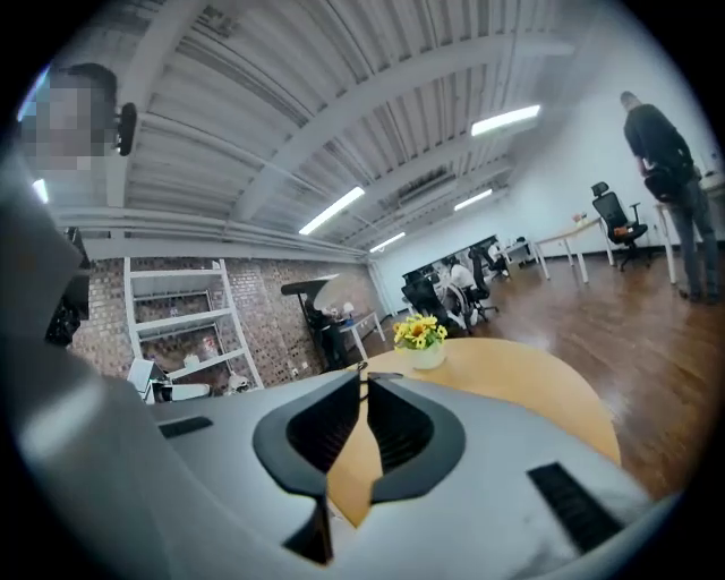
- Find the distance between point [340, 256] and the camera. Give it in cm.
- 531.4 centimetres.
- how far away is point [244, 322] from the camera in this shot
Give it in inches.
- 86.5 inches.
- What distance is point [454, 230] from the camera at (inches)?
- 182.9 inches.
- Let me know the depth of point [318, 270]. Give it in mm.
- 4358 millimetres.
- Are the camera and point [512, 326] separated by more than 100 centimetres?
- Yes.
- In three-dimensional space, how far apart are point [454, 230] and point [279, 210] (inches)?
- 184.7 inches.
